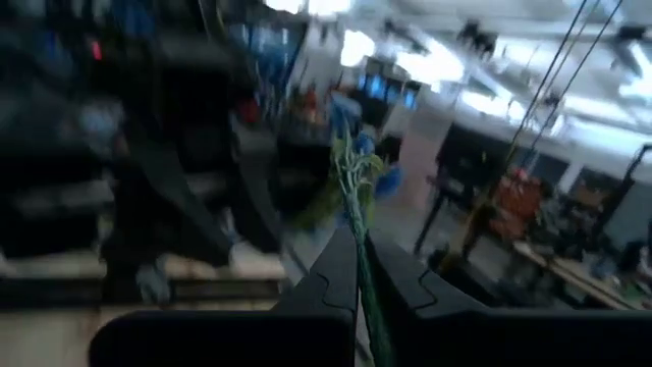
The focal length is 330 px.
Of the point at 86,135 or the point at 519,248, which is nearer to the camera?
the point at 86,135

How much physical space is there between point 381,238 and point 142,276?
0.673 metres

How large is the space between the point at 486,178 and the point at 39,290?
2686mm

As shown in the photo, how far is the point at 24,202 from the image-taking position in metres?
0.163

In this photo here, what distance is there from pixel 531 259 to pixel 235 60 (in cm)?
258.8

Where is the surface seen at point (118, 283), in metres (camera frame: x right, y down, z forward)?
(-0.387, 0.183, 0.602)

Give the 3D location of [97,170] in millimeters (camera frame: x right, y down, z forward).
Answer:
(-125, -7, 176)

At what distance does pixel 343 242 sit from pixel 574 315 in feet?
0.195

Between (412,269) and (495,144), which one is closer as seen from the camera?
(412,269)

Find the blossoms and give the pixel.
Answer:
(350, 116)

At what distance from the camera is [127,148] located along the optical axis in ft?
0.544

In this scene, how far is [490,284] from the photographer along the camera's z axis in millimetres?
2137

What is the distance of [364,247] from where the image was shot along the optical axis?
0.296 feet

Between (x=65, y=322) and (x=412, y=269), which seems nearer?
(x=412, y=269)

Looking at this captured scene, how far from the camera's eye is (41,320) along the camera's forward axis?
504mm

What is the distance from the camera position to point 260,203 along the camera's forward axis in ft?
0.556

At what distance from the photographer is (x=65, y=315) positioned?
52.6 cm

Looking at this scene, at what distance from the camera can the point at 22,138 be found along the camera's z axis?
16.0 cm
